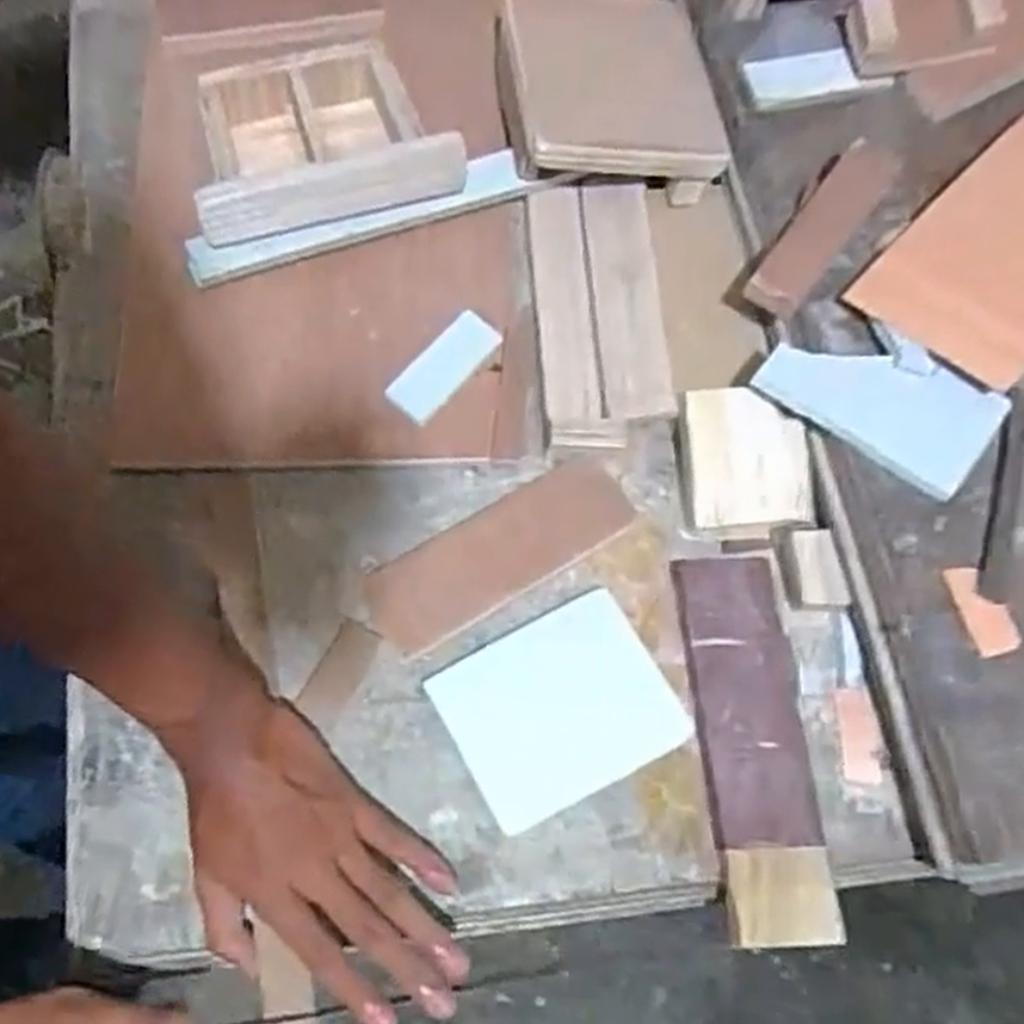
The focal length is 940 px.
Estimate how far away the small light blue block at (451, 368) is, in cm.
58.1
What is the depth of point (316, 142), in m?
0.59
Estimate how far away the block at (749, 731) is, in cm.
50.3
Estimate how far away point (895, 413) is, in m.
0.52
